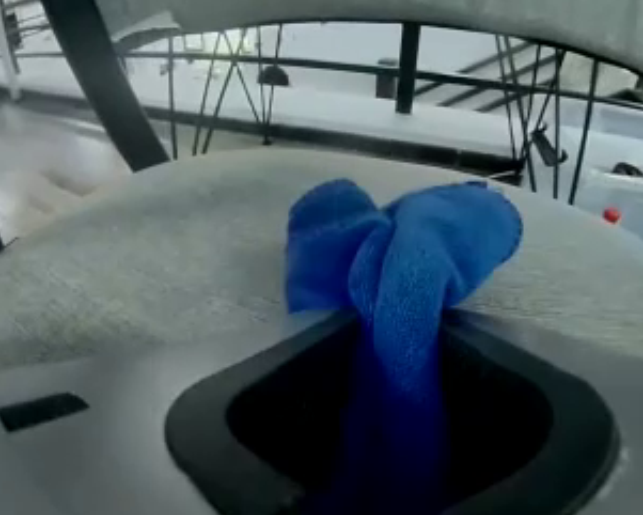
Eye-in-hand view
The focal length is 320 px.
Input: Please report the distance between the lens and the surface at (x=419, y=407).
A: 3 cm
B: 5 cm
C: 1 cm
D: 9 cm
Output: D
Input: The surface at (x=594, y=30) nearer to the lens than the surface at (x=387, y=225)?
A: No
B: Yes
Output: A
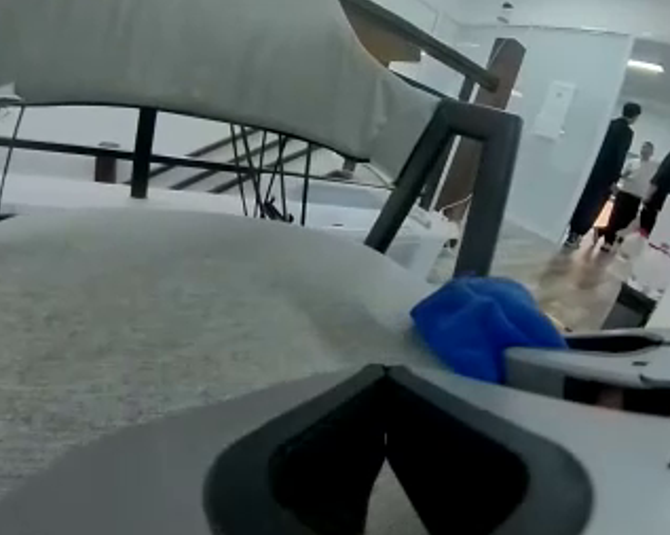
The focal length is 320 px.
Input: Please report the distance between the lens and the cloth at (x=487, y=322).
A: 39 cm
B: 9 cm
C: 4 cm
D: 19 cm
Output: D
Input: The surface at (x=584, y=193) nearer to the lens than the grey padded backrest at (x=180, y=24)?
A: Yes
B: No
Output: B
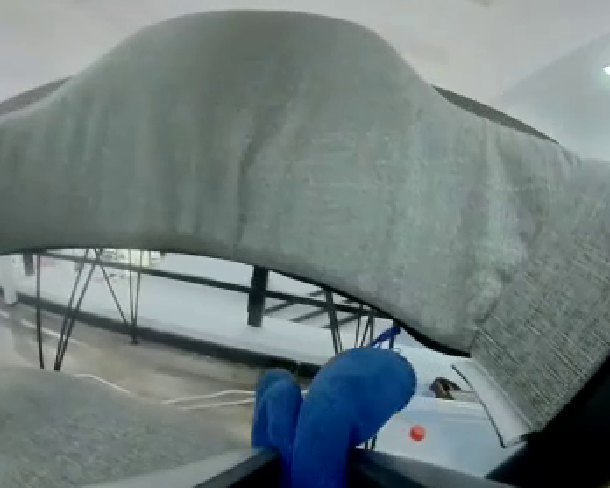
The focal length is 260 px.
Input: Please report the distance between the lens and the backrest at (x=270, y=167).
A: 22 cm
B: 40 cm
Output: A
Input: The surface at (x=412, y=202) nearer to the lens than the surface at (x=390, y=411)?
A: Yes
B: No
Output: B
